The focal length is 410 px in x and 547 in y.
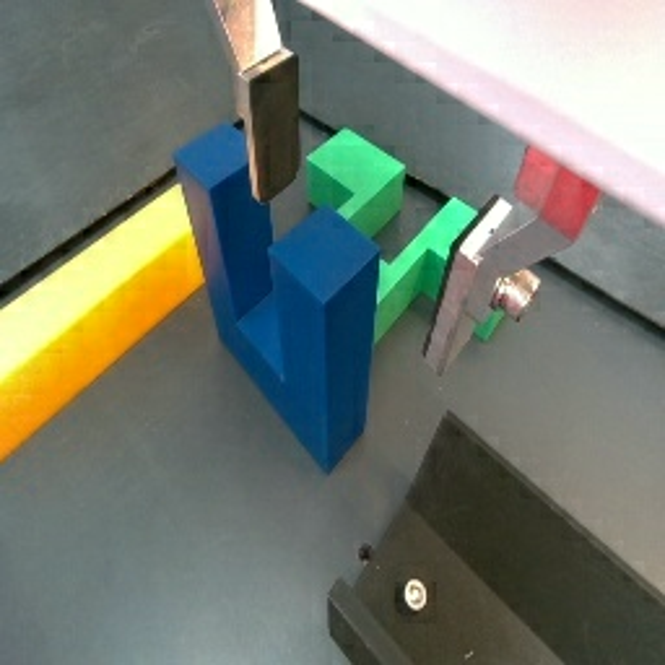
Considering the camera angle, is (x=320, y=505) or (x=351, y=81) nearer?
(x=320, y=505)

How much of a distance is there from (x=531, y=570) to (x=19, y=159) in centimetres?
36.2

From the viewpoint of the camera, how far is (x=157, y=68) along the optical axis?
336 mm

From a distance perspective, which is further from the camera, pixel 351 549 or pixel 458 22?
pixel 351 549

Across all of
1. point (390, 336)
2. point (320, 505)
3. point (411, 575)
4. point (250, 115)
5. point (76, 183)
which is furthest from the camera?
point (76, 183)

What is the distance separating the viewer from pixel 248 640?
17.8cm

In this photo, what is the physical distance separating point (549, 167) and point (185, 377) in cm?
21.2

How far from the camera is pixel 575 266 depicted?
27.4 cm

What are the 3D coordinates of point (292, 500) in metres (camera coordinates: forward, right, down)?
(0.208, -0.017, 0.063)

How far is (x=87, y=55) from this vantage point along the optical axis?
0.307 m

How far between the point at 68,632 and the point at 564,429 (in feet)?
0.852

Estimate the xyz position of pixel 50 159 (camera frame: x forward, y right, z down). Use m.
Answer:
(0.293, -0.199, -0.096)

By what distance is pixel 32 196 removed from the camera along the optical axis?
0.939 feet

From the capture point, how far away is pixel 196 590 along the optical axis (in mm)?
188

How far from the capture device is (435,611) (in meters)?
0.176

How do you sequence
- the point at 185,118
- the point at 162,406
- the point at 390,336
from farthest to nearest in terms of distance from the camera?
the point at 185,118, the point at 390,336, the point at 162,406

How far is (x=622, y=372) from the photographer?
0.243 m

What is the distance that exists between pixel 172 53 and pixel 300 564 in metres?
0.325

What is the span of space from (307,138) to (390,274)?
17.5cm

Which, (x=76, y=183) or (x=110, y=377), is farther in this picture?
(x=76, y=183)

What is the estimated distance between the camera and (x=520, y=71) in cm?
6.4

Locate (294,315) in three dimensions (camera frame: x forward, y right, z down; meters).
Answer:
(0.158, -0.012, -0.006)

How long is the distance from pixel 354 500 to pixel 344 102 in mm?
266
